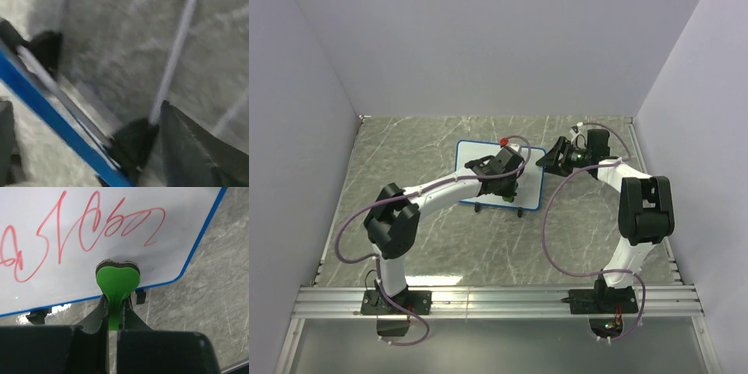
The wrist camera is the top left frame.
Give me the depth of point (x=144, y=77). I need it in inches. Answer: About 11.0 inches
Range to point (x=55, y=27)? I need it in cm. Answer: About 37.5 centimeters
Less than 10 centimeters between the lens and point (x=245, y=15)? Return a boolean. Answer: False
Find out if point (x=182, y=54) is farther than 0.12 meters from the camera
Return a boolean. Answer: True
